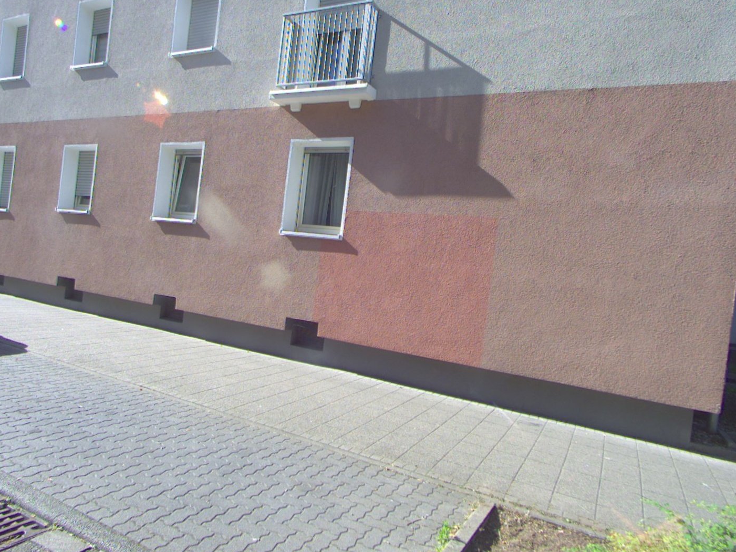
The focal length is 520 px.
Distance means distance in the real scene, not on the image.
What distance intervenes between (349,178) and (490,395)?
11.2ft

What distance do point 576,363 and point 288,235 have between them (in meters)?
4.26

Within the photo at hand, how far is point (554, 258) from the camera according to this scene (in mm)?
6166

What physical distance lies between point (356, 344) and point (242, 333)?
7.15ft

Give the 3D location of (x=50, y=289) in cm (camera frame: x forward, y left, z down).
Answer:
(1056, 674, 28)

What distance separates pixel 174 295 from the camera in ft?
28.7

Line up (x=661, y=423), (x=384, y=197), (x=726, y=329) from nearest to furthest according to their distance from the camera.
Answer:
1. (x=726, y=329)
2. (x=661, y=423)
3. (x=384, y=197)

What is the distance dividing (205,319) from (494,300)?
484 centimetres

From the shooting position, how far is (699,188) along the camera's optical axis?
5625 mm

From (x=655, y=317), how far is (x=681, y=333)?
0.91 ft

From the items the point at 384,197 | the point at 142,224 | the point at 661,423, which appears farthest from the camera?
the point at 142,224

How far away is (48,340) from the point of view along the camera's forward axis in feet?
23.5

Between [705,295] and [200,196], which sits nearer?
[705,295]

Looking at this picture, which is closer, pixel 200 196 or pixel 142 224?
pixel 200 196

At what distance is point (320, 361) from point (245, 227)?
7.78 feet

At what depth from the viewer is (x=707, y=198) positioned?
18.3 feet

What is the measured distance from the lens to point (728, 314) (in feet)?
17.9

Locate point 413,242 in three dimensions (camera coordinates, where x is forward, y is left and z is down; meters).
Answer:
(6.93, -0.60, -0.42)

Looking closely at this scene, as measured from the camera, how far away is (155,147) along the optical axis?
9126 mm

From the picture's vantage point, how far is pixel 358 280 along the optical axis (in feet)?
23.7

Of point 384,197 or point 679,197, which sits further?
point 384,197

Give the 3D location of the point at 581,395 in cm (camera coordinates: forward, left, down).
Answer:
(614, -245, 133)

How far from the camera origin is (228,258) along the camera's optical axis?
8.25 metres
